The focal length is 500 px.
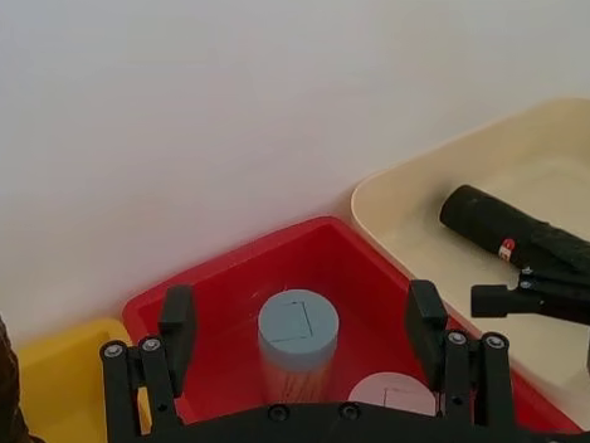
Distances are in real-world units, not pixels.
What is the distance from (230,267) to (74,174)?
5.45 inches

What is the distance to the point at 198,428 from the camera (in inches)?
4.38

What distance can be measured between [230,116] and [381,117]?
0.505ft

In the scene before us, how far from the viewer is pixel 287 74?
331 mm

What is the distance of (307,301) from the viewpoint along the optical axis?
316 millimetres

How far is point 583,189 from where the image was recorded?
0.581 m

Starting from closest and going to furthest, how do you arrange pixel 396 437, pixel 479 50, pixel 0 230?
pixel 396 437, pixel 0 230, pixel 479 50

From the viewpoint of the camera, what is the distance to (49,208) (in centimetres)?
26.8

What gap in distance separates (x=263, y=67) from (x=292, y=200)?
4.54 inches

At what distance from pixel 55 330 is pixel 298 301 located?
0.161 metres

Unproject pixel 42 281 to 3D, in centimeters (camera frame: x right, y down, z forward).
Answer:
(-15.1, 3.6, 29.1)

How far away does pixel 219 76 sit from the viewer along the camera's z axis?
297 millimetres

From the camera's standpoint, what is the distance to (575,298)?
225mm

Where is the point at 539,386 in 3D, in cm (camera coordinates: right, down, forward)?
(14.6, 9.9, 29.2)

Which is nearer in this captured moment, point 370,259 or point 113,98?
point 113,98

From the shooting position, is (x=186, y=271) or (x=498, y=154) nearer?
(x=186, y=271)

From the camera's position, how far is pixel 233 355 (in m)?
0.383
